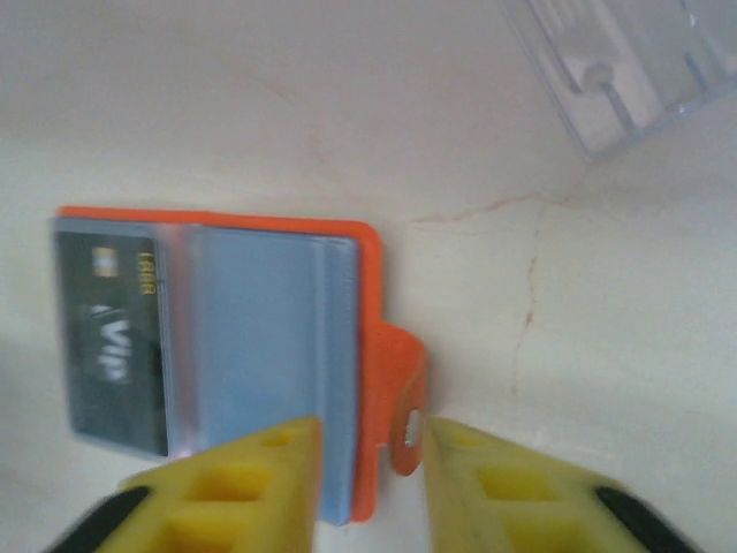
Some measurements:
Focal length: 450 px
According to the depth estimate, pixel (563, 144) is 12 centimeters from the camera.
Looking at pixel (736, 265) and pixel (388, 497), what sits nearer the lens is pixel (736, 265).
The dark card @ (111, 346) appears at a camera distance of 18 centimeters.
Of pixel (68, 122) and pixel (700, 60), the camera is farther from pixel (68, 122).
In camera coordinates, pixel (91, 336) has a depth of 18 centimeters.
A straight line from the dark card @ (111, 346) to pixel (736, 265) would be 21 centimeters long.
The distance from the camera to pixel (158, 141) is 17 centimeters.
